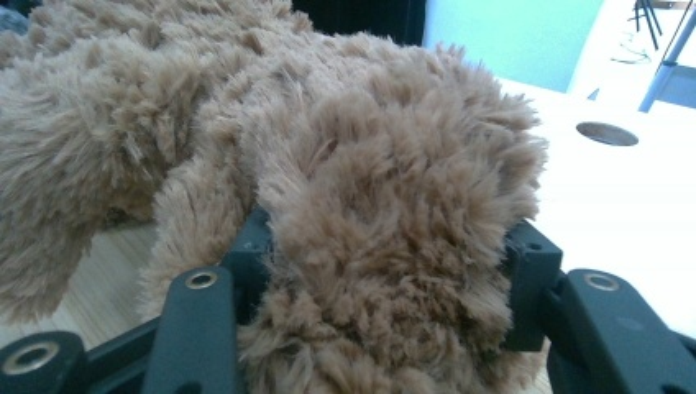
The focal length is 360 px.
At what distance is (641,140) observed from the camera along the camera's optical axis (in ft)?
1.042

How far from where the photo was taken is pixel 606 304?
0.203 feet

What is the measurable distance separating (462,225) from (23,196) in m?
0.129

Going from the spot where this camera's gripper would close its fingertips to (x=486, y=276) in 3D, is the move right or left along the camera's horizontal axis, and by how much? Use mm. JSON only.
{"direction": "right", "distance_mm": 21}

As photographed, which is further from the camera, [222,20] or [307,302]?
[222,20]

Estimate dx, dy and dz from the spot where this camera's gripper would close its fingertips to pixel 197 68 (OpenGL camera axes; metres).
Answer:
(-0.067, 0.056, -0.026)

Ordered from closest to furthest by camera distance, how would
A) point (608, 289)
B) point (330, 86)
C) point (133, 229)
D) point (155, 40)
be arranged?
point (608, 289) → point (330, 86) → point (155, 40) → point (133, 229)

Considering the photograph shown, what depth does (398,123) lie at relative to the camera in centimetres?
8.3

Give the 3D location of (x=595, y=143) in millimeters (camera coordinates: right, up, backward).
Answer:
(217, 46, -310)

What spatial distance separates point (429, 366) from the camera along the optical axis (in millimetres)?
71

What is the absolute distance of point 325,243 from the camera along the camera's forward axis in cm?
7.4

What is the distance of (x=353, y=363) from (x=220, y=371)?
2.8 centimetres

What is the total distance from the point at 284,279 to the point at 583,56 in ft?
5.657

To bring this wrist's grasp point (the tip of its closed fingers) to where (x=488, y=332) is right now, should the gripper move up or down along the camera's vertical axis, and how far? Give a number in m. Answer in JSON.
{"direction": "down", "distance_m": 0.021}

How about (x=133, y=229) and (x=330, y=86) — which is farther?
(x=133, y=229)

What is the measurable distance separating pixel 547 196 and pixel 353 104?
0.211 meters

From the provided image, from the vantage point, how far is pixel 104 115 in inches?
4.90

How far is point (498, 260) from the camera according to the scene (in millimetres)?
75

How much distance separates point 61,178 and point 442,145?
0.406 ft

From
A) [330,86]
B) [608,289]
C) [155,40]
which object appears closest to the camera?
[608,289]

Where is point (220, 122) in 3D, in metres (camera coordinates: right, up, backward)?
(-0.039, 0.023, -0.109)

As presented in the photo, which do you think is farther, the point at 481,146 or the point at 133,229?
the point at 133,229

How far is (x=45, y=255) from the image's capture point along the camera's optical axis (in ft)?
0.392

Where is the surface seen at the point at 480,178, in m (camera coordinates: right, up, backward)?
(0.030, 0.004, -0.079)

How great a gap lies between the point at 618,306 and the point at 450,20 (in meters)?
1.723

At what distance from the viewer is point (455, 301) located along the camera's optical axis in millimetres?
73

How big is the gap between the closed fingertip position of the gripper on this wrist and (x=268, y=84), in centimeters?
5.4
